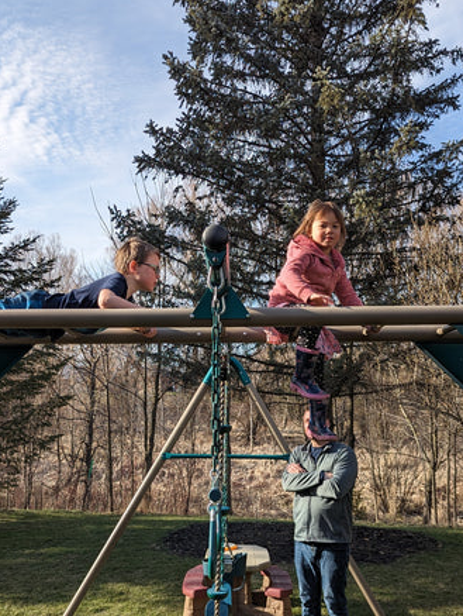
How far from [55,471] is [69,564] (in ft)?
46.5

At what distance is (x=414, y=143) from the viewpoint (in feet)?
25.1

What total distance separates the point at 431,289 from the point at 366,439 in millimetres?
9523

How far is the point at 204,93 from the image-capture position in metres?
8.89

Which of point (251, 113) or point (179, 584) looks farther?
point (251, 113)

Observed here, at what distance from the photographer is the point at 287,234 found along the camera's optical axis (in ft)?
28.0

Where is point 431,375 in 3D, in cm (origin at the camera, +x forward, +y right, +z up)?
(776, 250, -85)

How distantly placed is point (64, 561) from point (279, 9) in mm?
7349

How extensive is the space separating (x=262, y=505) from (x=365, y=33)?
36.5ft

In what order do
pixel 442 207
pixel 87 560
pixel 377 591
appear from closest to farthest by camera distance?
pixel 377 591 → pixel 87 560 → pixel 442 207

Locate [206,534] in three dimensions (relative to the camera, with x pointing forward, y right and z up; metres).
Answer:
(8.32, -0.35, -3.12)

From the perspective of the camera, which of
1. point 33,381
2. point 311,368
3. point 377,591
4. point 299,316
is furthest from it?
point 33,381

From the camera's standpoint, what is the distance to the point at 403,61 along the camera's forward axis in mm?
8236

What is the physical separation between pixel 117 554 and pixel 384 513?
26.5 feet

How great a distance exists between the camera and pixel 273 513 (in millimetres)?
14962

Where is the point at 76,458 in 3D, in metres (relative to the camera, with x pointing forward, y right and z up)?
(17.36, -4.40, -4.29)

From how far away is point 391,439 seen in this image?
16.2 metres

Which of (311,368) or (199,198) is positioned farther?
(199,198)

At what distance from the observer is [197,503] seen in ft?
49.0

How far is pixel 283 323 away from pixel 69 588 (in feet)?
15.2

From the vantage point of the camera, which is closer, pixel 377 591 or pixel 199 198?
pixel 377 591

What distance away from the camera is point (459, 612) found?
506 centimetres

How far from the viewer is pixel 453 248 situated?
6894mm
